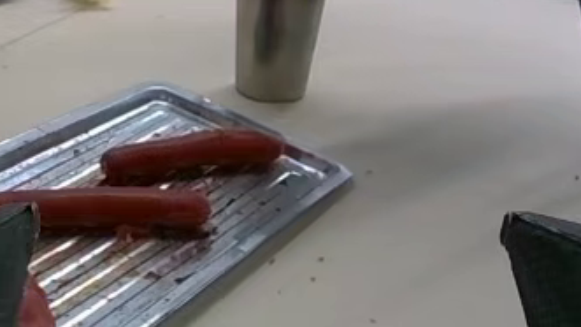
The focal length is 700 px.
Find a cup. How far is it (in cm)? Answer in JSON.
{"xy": [279, 2], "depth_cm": 41.1}
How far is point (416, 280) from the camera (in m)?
0.278
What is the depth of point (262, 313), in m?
0.250
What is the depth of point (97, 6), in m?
0.605
